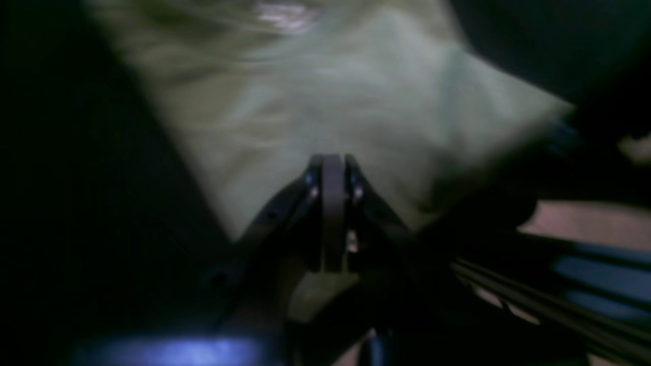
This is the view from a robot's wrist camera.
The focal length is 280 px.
Please compute the straight-line distance between the surface at (59, 53) and the blurred T-shirt at (330, 91). ~0.177 meters
How far is the blurred T-shirt at (330, 91) from me, looking through this camera? Approximately 0.184 meters.
How far is the surface at (350, 59) away from the surface at (272, 144)? Just about 0.077 meters.
What distance is the surface at (308, 44) from the camera at? 0.185 meters.
How far is it from the surface at (114, 101) over to the surface at (308, 44)? The distance is about 0.131 meters.
